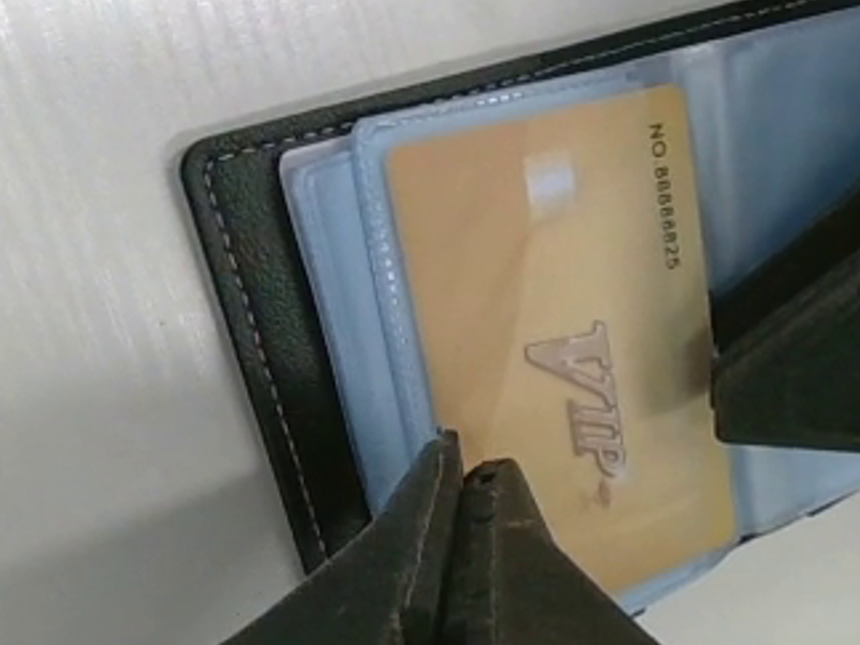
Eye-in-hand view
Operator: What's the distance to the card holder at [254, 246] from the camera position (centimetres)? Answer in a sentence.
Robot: The camera is separated from the card holder at [254, 246] by 15 centimetres.
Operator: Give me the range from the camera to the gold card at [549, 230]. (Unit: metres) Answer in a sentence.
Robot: The distance from the camera to the gold card at [549, 230] is 0.17 metres.
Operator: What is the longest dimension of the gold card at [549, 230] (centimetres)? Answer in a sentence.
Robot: At its longest, the gold card at [549, 230] measures roughly 8 centimetres.
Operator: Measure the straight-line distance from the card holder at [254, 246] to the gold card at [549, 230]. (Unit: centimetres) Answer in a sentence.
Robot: The direct distance between the card holder at [254, 246] and the gold card at [549, 230] works out to 5 centimetres.
